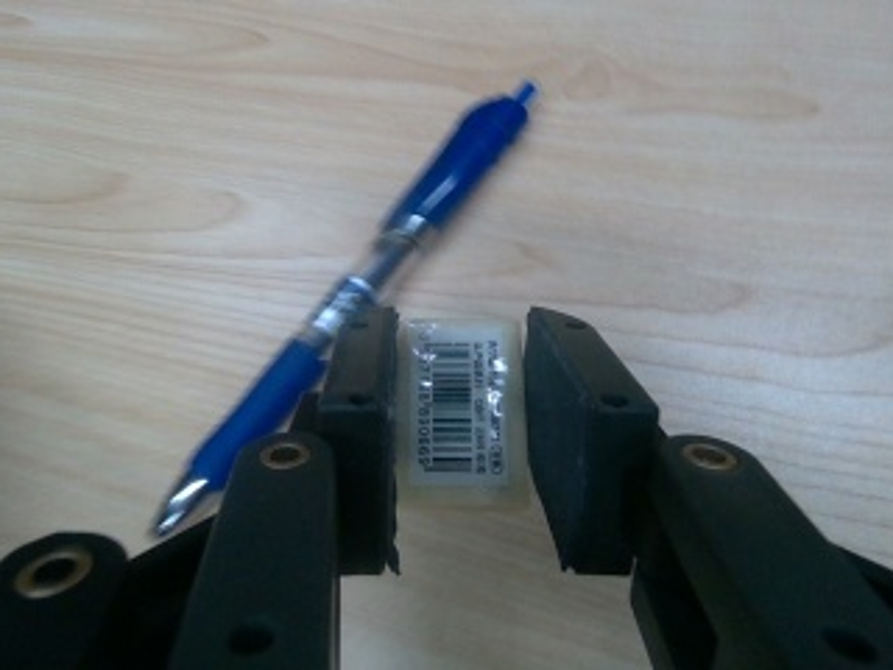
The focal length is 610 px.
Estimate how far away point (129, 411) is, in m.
0.154
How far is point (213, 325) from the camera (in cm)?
16.0
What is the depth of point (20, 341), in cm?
16.7
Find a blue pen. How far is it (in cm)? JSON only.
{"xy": [481, 138], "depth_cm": 15.7}
